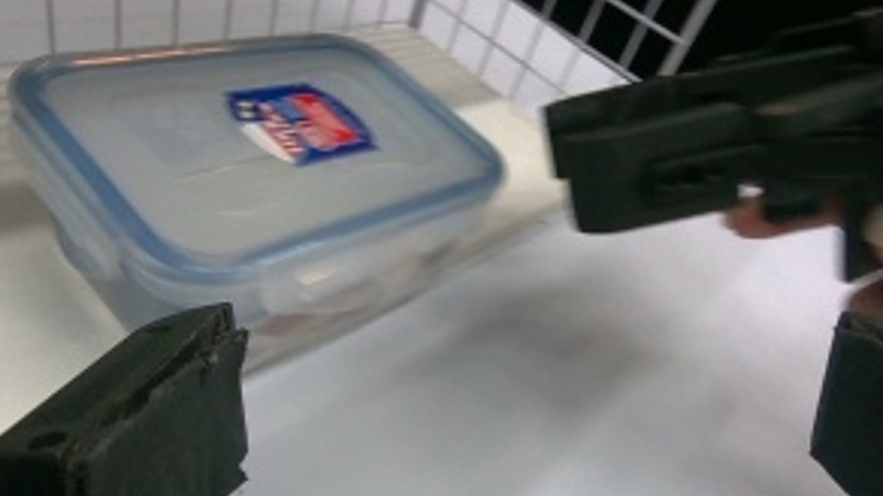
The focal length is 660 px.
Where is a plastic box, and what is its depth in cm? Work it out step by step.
Position in the image: (261, 176)
Endpoints: (52, 210), (501, 169)
Apparent size = √((501 - 52)² + (210 - 169)²) = 451 px
Physical size ≈ 12.5 cm
Depth = focal length · physical size / apparent size = 660 · 12.5 / 451 = 18.3 cm
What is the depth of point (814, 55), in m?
0.183
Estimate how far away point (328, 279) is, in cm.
17.1
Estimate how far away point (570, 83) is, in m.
0.446
